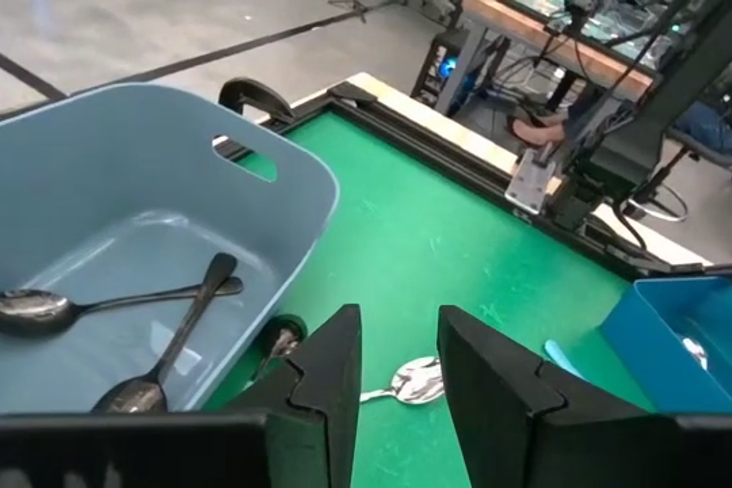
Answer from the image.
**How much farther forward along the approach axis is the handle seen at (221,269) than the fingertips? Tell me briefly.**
Approx. 0.236 meters.

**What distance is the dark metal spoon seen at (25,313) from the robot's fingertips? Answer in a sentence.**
I'd put it at 0.267 meters.

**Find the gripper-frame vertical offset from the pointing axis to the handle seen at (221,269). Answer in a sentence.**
The gripper should go 0.084 meters down.

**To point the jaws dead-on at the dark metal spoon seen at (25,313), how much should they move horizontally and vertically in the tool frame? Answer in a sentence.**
Go 0.216 meters left and 0.073 meters down.

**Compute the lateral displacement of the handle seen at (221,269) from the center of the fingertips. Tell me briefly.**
For the handle seen at (221,269): 0.124 meters left.

